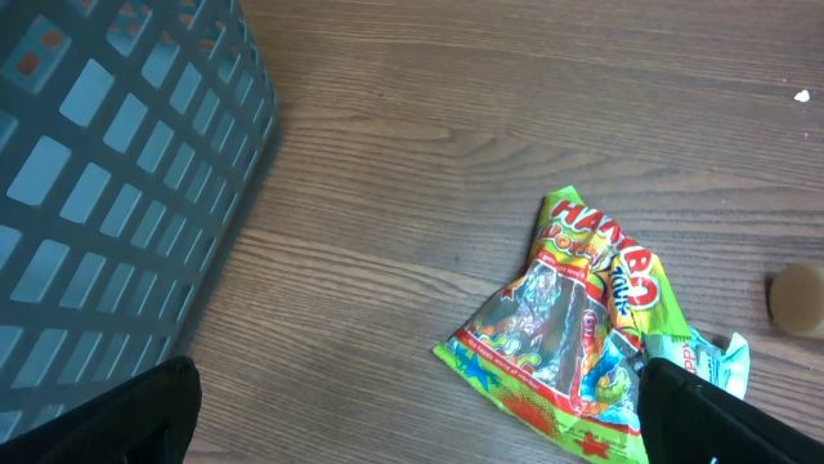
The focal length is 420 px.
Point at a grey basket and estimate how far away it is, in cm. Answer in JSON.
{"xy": [142, 129], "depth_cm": 20.3}
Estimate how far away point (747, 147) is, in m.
0.332
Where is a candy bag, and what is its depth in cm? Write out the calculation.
Location: (545, 349)
Edge pixels: (526, 422), (650, 254)
Span in the image = √((650 − 526)² + (422 − 254)²) = 209 px
Real span ≈ 13.4 cm
Distance from the camera = focal length × real span / span in the image = 420 × 13.4 / 209 = 26.9 cm
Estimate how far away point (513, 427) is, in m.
0.287
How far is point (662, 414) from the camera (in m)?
0.070
